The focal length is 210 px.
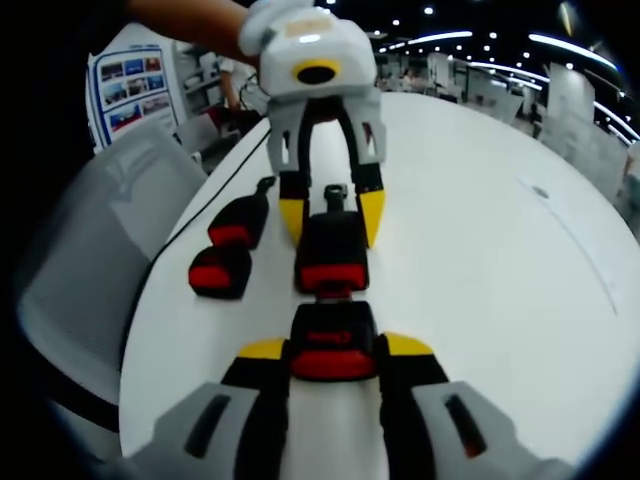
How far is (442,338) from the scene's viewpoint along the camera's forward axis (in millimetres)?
115

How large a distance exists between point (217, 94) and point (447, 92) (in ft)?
17.310

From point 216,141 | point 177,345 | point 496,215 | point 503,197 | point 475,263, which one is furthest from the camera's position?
point 216,141

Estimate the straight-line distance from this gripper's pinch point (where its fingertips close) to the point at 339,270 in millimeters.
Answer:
46

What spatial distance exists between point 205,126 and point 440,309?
7.807ft

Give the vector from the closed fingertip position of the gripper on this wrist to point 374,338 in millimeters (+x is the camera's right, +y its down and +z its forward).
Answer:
(22, -9, -19)

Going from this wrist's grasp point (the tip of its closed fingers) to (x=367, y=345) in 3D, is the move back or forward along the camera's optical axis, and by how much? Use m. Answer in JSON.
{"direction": "back", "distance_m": 0.025}

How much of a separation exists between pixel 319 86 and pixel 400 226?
14.5cm

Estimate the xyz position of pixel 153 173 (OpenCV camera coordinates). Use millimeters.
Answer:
(-296, -121, 252)

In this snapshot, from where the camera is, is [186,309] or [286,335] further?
[186,309]

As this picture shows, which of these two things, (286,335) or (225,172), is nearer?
(286,335)

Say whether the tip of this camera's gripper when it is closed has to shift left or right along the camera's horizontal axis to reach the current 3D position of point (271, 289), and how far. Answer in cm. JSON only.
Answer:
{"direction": "left", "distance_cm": 4.9}

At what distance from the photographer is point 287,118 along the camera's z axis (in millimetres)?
143

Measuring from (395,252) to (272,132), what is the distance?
144 mm

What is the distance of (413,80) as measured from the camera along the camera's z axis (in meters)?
3.835

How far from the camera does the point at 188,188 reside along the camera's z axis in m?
0.328

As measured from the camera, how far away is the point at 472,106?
357.9 centimetres

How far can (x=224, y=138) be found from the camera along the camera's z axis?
1.900 meters

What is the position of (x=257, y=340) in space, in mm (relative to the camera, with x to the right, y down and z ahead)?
(-49, 68, 133)

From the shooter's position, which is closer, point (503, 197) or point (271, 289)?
point (271, 289)

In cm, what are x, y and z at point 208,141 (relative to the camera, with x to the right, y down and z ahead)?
(-122.6, -106.2, 173.4)

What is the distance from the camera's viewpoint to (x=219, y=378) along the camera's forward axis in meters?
0.112

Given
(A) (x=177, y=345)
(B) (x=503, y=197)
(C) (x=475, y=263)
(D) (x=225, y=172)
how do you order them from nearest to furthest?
(A) (x=177, y=345) < (C) (x=475, y=263) < (B) (x=503, y=197) < (D) (x=225, y=172)

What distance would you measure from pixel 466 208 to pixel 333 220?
16.2 cm

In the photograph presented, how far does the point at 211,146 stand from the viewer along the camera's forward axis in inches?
69.99

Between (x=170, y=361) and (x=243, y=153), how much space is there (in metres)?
0.463

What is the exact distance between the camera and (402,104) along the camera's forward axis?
0.775 metres
